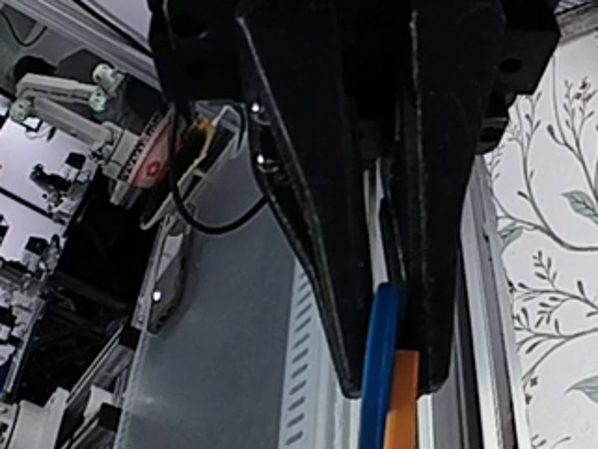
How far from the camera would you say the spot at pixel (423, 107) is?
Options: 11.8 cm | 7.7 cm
11.8 cm

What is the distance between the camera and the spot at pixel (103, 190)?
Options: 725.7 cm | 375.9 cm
375.9 cm

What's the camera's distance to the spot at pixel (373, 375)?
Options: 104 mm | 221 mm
104 mm

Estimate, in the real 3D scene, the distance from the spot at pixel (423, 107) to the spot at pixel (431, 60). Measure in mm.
10 mm

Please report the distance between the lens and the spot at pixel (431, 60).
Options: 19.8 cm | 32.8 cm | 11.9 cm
11.9 cm

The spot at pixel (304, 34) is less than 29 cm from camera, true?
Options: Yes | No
Yes

